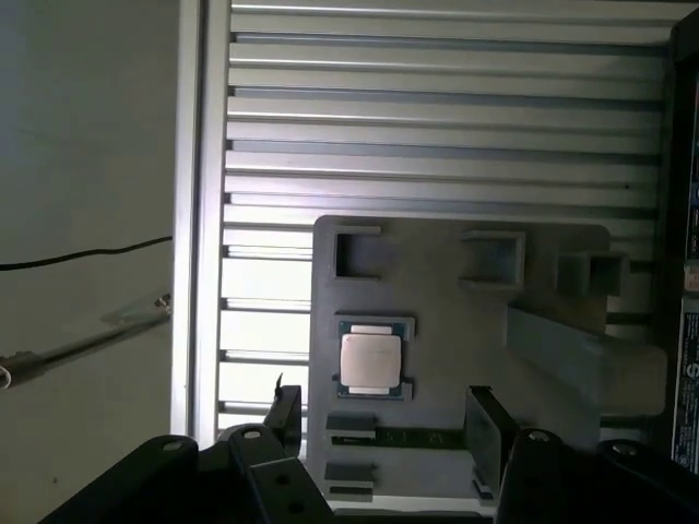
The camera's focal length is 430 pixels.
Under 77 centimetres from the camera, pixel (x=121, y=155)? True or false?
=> false
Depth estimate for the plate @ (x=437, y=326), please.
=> 31.7 centimetres
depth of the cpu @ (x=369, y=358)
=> 30.4 centimetres
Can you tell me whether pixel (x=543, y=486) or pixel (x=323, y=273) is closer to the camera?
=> pixel (x=543, y=486)
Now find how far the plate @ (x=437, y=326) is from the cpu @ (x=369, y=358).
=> 5.6 centimetres
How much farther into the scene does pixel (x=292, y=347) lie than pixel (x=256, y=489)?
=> 24.5 centimetres
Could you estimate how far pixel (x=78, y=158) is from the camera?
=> 117.9 centimetres
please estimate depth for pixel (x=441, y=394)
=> 31.9 centimetres
